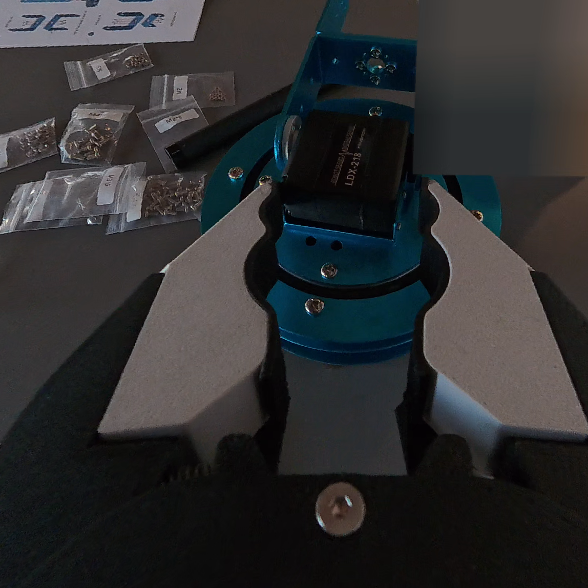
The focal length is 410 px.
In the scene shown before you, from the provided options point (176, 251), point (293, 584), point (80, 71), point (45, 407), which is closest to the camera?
point (293, 584)

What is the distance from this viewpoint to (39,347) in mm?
242

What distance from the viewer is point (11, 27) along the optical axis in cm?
38.0

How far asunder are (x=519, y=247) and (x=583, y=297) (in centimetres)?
4.2

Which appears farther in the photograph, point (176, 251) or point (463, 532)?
point (176, 251)

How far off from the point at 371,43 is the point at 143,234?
0.174 metres

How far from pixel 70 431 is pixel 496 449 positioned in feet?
0.213

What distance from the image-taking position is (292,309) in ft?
0.483

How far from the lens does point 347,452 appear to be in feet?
0.646

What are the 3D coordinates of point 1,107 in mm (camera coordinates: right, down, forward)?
(-221, -147, 332)

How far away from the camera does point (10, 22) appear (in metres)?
0.383

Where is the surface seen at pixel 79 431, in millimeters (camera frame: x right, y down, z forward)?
(-31, 19, 73)

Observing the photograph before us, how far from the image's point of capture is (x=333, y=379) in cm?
21.1

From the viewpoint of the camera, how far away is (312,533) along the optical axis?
5.4cm

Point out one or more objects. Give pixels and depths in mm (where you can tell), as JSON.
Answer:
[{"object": "black rod", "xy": [229, 128]}, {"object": "black servo", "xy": [346, 155], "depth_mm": 138}]

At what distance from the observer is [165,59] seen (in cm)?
33.7

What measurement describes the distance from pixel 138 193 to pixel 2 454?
223mm
